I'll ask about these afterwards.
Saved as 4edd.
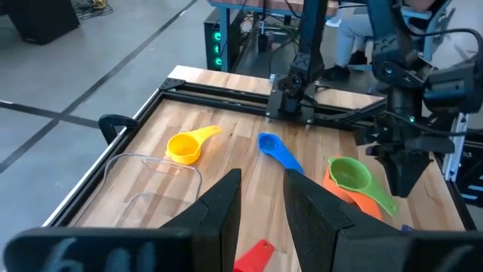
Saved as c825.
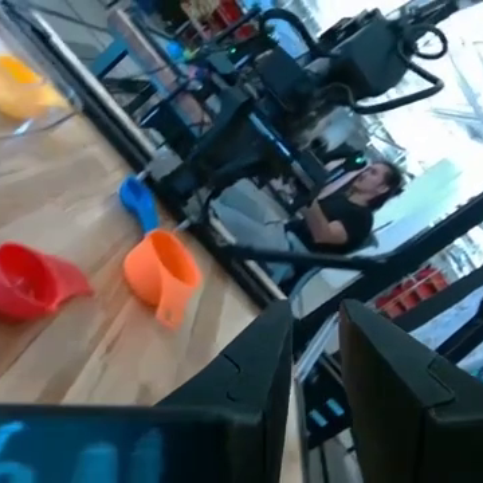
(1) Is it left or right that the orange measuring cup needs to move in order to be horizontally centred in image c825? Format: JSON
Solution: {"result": "right"}
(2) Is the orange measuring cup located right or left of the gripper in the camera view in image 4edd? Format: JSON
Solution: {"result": "right"}
